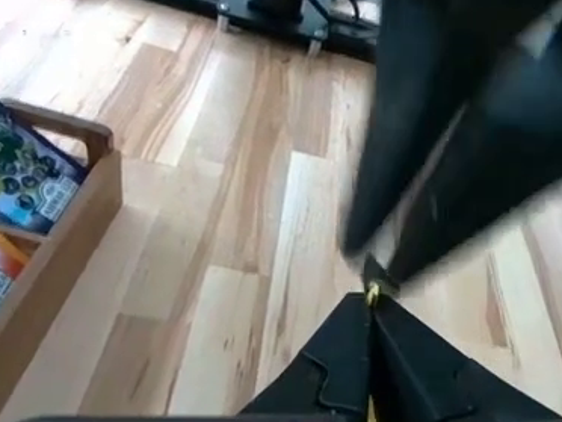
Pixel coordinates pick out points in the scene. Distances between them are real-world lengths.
- Straight-line distance, the spot at pixel (117,322) to the spot at pixel (331,392)?
- 259 millimeters
- I'd like the distance from the camera to the spot at pixel (354,360).
- 71 millimeters
- Tell me the distance between the camera and the spot at pixel (166,61).
- 503 millimeters
